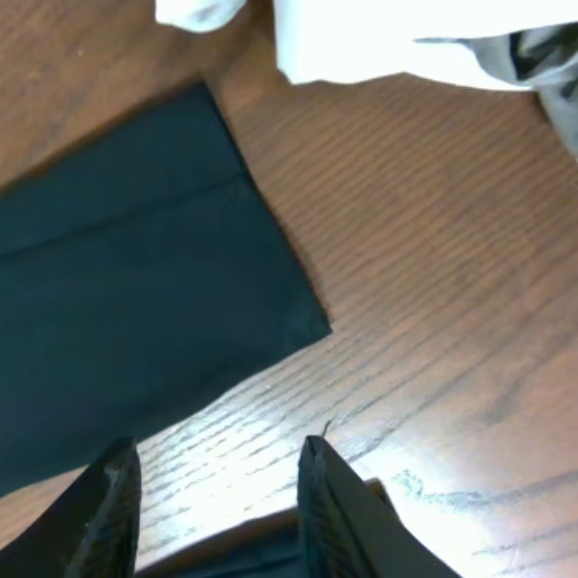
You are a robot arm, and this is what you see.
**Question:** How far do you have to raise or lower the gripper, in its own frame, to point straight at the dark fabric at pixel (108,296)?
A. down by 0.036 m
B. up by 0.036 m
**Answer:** A

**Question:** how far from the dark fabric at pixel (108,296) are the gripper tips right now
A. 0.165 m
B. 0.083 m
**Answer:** A

